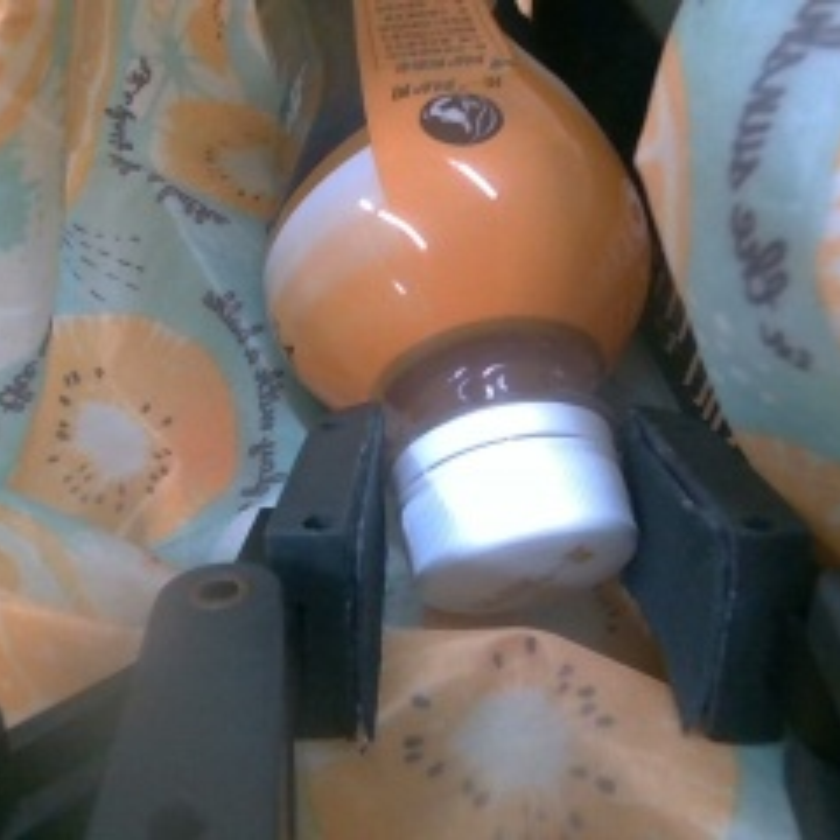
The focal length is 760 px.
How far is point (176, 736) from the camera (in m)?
0.052
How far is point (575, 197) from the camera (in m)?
0.127
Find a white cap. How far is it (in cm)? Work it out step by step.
Location: (512, 495)
Edges: (407, 532), (620, 477)
Apparent size = √((620 − 407)² + (532 − 477)²) = 220 px
Actual size ≈ 2.7 cm
Depth = focal length × actual size / apparent size = 760 × 2.7 / 220 = 9.3 cm
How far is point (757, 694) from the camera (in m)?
0.076
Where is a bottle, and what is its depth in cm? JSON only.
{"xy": [456, 278], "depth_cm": 11.4}
